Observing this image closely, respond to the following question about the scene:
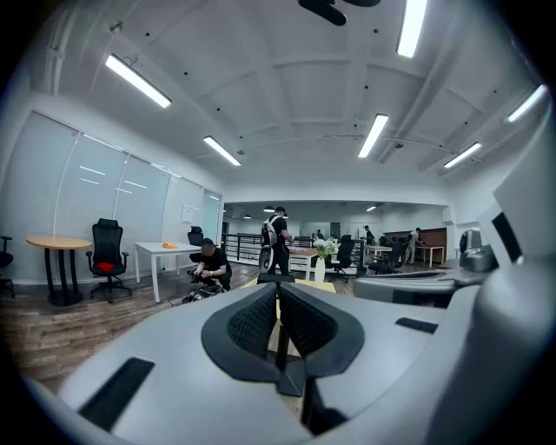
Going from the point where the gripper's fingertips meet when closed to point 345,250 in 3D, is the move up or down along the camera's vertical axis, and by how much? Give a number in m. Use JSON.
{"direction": "down", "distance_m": 0.591}

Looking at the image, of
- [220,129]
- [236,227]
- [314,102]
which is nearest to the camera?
[314,102]

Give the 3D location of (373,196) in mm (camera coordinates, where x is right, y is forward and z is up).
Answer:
(2567, 3104, 710)

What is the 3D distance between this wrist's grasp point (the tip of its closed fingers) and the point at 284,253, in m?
2.09

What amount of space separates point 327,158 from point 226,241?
449.8cm

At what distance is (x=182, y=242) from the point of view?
9.105 feet

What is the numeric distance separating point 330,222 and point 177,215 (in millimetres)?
5057

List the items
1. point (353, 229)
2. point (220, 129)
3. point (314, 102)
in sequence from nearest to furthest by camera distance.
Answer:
point (314, 102), point (220, 129), point (353, 229)

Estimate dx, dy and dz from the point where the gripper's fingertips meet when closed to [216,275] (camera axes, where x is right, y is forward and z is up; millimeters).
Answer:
(-868, 1543, -684)

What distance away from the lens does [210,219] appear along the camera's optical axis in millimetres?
3777

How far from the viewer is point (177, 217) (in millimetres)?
2632

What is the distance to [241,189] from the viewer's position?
13.694ft

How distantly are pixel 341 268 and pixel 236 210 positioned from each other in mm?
4627

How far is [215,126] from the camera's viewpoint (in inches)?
96.39

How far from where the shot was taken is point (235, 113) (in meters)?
2.27

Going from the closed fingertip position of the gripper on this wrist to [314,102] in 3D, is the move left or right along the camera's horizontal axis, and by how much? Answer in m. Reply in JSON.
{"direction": "right", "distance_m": 0.675}

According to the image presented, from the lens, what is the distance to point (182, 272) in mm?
2457

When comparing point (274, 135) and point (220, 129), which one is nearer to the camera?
point (220, 129)

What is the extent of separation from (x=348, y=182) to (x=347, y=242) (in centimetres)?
164.1

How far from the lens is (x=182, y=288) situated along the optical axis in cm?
177.6

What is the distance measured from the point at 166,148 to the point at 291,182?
3.29m

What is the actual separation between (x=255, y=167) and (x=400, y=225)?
5999 millimetres

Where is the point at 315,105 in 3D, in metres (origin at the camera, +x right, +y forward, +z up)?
(0.735, 2.053, 2.337)

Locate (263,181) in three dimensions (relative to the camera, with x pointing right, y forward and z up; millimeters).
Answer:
(-470, 3955, 1295)

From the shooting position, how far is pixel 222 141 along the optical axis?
295.8 cm

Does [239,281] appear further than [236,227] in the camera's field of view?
No

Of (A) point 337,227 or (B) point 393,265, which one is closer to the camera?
(B) point 393,265
